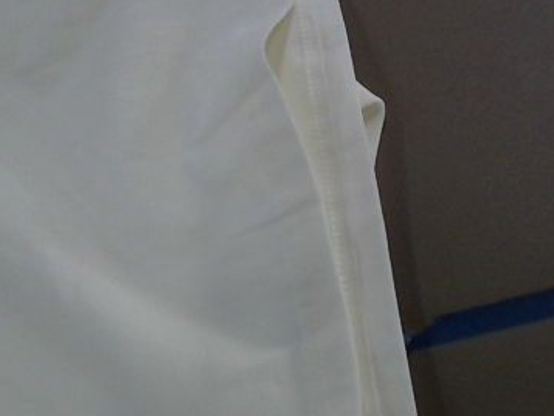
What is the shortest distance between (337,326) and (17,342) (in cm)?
13.9

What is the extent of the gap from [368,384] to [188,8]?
210 mm

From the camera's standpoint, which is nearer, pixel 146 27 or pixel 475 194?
pixel 475 194

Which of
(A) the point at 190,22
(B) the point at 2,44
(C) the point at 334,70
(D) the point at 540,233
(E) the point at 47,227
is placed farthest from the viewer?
(B) the point at 2,44

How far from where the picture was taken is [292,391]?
0.245 meters

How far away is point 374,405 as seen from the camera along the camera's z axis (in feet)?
0.764

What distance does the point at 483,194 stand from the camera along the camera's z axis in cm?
25.7

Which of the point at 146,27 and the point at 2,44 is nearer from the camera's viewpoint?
the point at 146,27

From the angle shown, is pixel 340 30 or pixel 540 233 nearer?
pixel 540 233

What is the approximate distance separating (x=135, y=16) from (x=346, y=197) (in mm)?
164

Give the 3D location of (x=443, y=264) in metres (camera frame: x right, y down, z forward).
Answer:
(0.059, 0.020, 0.252)

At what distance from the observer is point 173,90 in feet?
1.108

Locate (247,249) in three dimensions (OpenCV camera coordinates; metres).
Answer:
(-0.011, 0.016, 0.285)

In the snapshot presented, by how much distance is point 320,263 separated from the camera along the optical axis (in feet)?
0.876

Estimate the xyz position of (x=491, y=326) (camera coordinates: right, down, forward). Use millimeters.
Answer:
(72, 40, 236)

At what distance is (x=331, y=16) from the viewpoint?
0.319 metres

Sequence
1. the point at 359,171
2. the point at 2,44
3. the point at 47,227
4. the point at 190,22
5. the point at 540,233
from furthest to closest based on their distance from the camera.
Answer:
the point at 2,44, the point at 190,22, the point at 47,227, the point at 359,171, the point at 540,233

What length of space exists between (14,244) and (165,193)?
0.250 ft

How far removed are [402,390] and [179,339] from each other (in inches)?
3.37

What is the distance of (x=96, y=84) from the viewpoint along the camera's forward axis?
0.360m

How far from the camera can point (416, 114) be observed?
282mm

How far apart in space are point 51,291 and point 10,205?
0.191 feet

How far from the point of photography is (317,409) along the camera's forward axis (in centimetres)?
23.8
